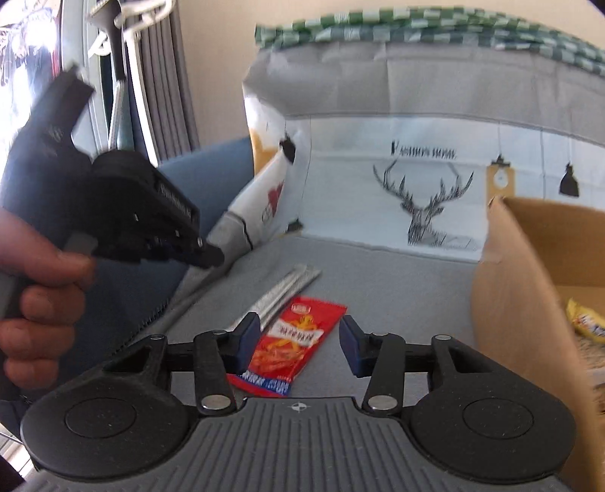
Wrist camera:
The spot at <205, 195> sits 358 millimetres from the camera.
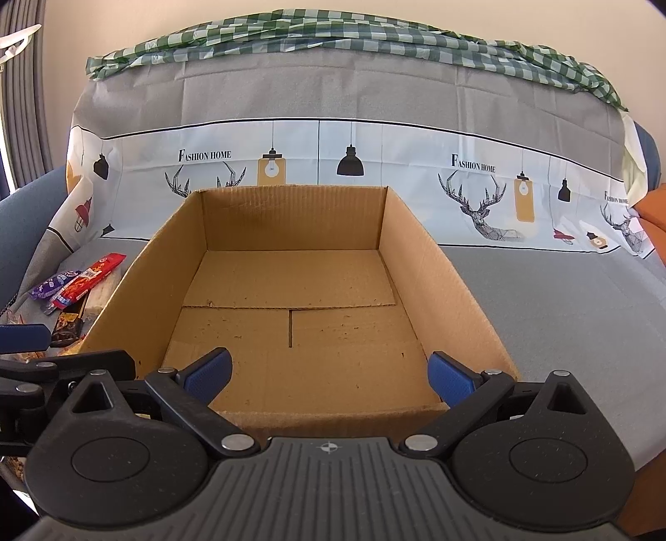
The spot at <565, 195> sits 673 millimetres from the camera.
